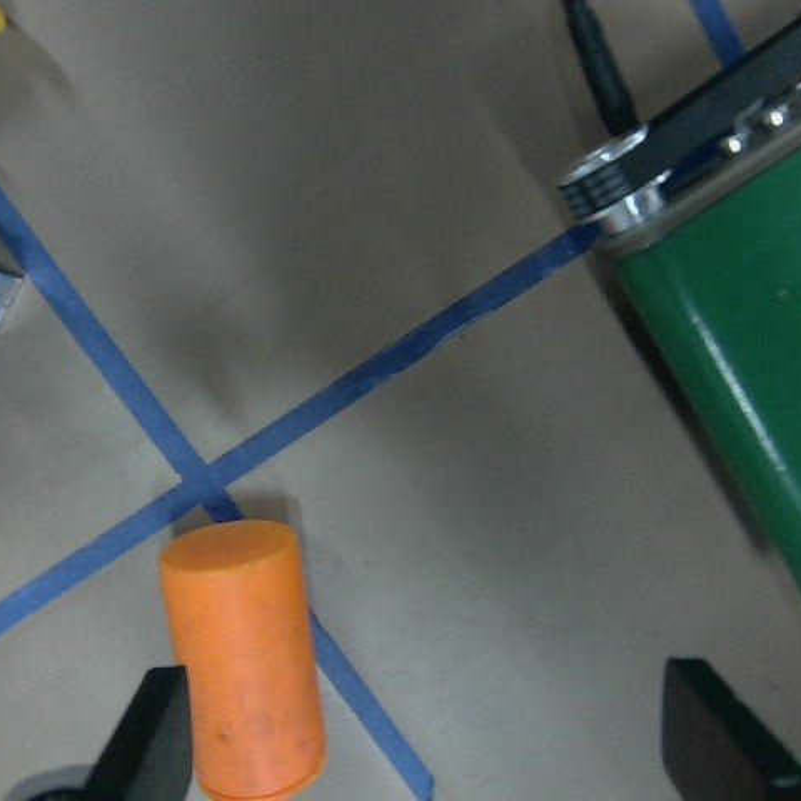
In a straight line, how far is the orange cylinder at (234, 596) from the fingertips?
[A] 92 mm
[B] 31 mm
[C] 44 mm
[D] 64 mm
A
